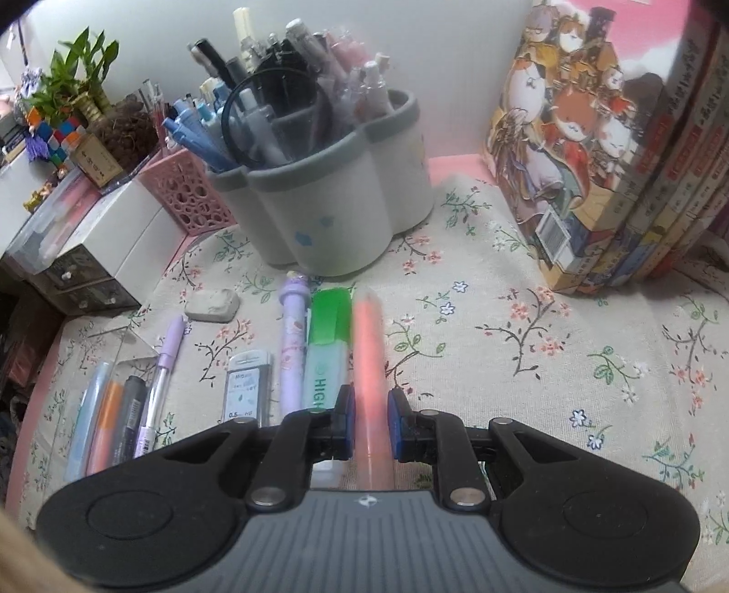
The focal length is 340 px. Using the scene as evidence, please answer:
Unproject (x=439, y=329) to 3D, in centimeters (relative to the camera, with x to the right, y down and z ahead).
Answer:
(4.0, 0.7, 18.7)

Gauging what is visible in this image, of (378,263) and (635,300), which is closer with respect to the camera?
(635,300)

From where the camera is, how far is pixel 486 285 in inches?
7.73

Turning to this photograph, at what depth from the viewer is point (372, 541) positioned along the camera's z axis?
0.046 m

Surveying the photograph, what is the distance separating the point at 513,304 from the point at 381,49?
0.728ft

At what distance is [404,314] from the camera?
0.649ft

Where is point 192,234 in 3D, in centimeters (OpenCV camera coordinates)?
(-19.1, -9.1, 33.0)

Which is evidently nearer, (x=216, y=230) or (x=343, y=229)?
(x=343, y=229)

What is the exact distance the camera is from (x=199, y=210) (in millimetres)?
303

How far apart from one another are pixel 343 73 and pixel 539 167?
0.426 ft

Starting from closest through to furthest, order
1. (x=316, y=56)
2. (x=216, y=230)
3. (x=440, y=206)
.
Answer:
(x=316, y=56) < (x=440, y=206) < (x=216, y=230)

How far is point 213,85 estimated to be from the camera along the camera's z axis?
0.189m

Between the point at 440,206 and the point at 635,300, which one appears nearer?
the point at 635,300

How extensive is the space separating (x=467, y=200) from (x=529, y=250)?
57mm

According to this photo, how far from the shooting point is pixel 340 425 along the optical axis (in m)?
0.096

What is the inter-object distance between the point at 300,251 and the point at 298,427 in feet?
0.485

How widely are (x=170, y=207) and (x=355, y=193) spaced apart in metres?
0.234

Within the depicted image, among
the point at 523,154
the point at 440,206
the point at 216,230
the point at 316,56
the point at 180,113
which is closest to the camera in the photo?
the point at 316,56

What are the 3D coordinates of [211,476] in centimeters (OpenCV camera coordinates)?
(-3.2, 3.3, 5.9)

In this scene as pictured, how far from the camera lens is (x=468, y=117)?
0.833ft

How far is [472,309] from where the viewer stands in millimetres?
189

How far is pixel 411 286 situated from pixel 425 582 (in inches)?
7.20

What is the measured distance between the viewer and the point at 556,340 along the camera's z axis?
16.1cm
